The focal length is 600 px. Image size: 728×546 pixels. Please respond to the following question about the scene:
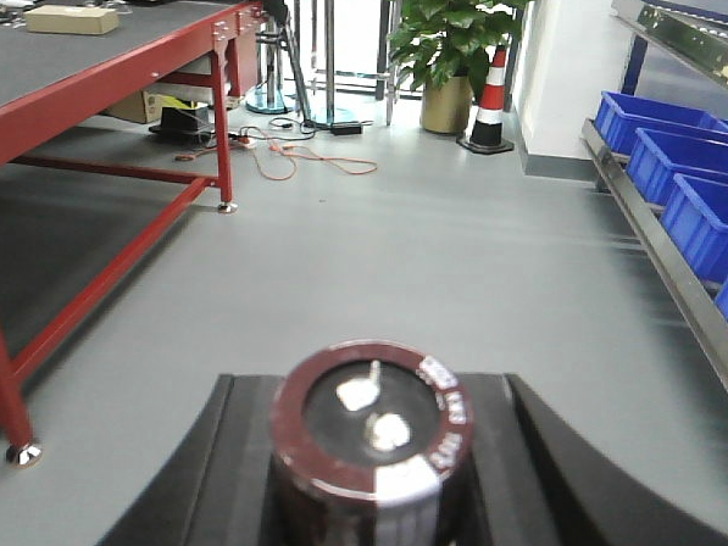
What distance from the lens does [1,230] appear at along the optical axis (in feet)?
7.515

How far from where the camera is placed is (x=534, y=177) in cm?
291.1

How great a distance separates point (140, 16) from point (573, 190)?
1949mm

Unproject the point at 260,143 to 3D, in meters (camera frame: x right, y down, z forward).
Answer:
(-0.539, -0.678, 3.145)

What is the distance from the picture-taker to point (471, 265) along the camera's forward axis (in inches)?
87.63

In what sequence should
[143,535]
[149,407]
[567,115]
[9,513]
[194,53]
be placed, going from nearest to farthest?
[143,535]
[9,513]
[149,407]
[194,53]
[567,115]

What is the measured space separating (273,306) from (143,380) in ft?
1.529

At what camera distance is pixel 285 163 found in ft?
9.610

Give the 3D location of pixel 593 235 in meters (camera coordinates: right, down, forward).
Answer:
(0.925, -0.151, 2.450)

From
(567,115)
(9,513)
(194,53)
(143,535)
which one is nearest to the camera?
(143,535)

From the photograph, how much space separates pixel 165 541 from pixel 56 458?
1.557 metres

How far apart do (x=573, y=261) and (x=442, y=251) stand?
19.43 inches

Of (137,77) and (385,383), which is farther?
(137,77)

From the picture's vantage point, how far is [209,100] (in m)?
2.275

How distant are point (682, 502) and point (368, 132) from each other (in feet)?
7.984

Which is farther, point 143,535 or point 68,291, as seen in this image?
point 68,291

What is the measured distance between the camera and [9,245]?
220.0 cm

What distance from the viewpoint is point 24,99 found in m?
1.259

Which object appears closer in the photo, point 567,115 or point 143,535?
point 143,535

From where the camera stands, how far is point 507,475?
0.093 meters

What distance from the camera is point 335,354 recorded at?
0.330 feet

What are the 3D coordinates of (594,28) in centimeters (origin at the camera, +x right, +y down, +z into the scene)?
(97.5, -103.7, 255.4)

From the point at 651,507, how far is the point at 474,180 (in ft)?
9.385
